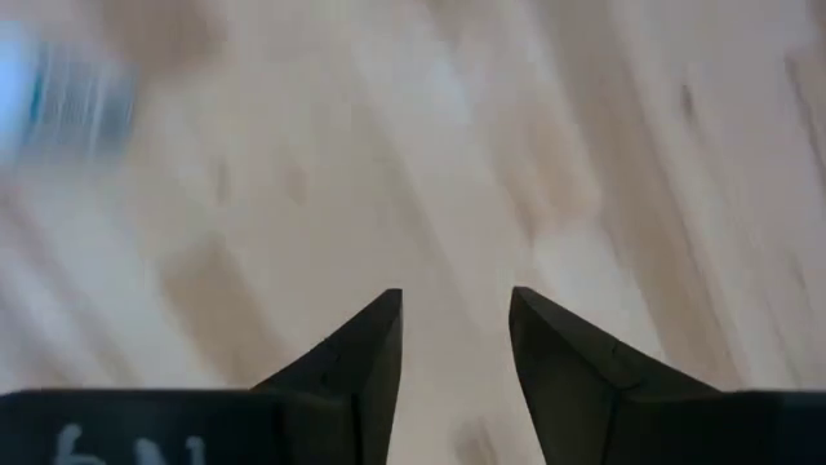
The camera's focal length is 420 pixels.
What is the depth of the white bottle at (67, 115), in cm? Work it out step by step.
Actual size: about 4.9 cm
Opposite edges: (67, 47), (67, 159)
Size in the image = 159 - 47 = 112 px
Distance = focal length * actual size / size in the image = 420 * 4.9 / 112 = 18.4 cm
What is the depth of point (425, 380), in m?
0.226
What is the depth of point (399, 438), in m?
0.232
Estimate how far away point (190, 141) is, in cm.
19.3
